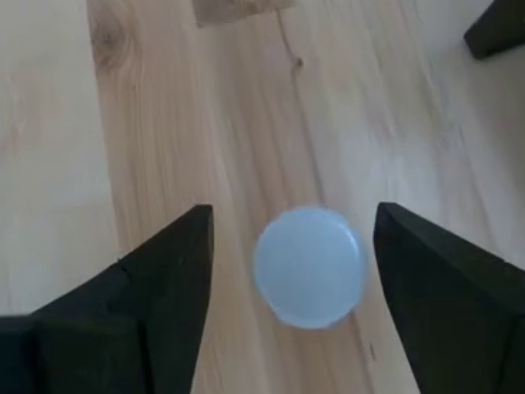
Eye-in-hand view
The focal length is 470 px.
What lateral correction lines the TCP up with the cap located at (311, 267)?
right: 0.3 centimeters
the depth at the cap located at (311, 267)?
10.4 centimeters
